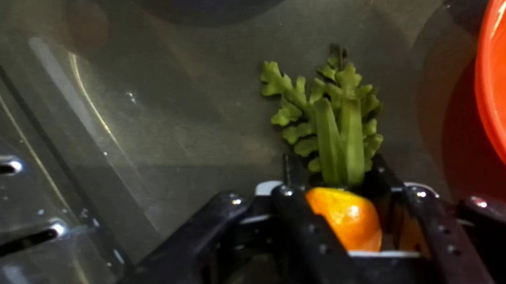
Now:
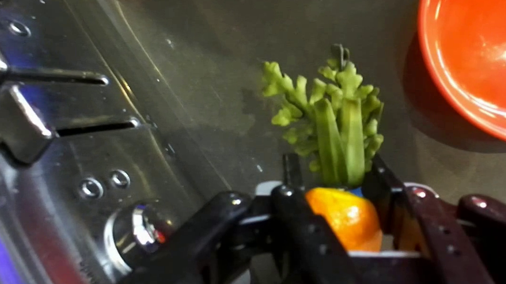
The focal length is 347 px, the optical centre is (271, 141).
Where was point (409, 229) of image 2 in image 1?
on the gripper
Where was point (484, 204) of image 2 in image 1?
on the gripper
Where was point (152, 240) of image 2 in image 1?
out of view
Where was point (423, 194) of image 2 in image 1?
on the gripper
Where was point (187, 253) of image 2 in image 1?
on the gripper
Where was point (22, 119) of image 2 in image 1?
out of view
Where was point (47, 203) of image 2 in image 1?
out of view
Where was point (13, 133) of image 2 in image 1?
out of view
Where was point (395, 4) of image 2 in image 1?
[424, 51]
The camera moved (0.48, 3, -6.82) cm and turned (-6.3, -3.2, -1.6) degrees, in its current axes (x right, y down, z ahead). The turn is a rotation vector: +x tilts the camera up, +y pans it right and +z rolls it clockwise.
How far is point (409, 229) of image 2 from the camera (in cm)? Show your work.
In image 1: it moves with the camera, so can't triangulate
Estimated depth ≈ 12.2 cm
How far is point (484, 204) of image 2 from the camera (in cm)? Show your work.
In image 1: it moves with the camera, so can't triangulate
Estimated depth ≈ 11.9 cm
